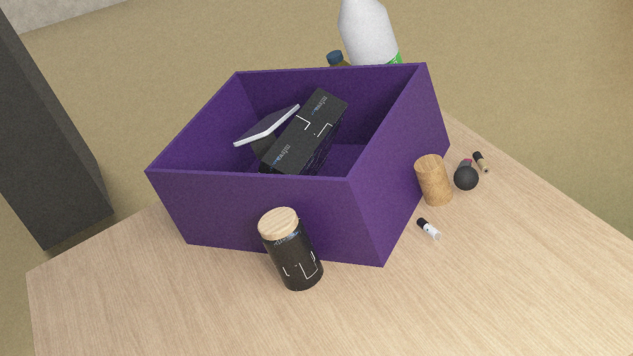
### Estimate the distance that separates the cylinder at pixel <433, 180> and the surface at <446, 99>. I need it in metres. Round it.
Close to 1.6 m.

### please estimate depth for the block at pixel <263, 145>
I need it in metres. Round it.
Its depth is about 1.2 m.

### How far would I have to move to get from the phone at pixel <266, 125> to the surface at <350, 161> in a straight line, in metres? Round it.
About 0.2 m apart.

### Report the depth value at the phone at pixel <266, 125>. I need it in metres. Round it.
Approximately 1.3 m.

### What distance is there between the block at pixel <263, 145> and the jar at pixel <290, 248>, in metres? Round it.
The distance is about 0.2 m.

